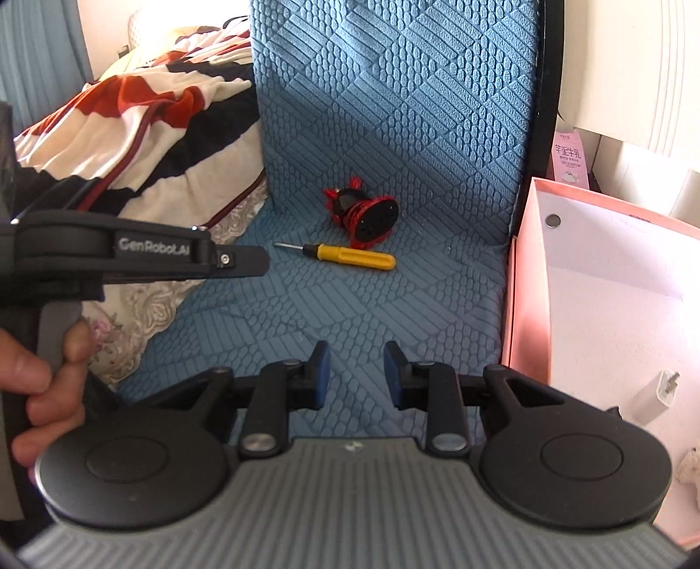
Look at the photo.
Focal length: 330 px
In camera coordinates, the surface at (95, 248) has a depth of 9 cm.
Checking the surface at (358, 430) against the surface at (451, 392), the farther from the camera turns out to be the surface at (358, 430).
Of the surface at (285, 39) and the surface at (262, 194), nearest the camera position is the surface at (285, 39).
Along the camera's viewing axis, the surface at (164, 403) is 7 cm out.
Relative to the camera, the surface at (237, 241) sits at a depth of 45 cm.
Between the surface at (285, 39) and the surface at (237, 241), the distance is 29 cm.
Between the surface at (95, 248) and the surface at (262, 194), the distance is 41 cm.
